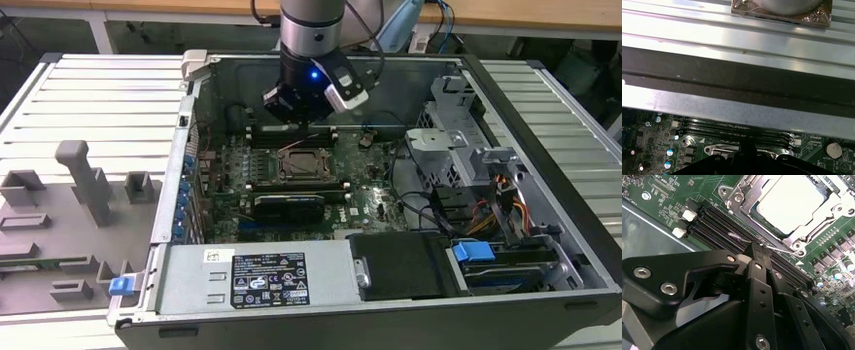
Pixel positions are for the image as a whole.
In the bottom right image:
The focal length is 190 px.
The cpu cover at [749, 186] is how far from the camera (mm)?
~145 mm
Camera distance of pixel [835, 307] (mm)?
~222 mm
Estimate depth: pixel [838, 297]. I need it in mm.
~212 mm
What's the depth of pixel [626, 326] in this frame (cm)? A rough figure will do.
~7 cm
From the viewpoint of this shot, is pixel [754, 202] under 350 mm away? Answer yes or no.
yes
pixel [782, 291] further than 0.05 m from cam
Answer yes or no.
yes
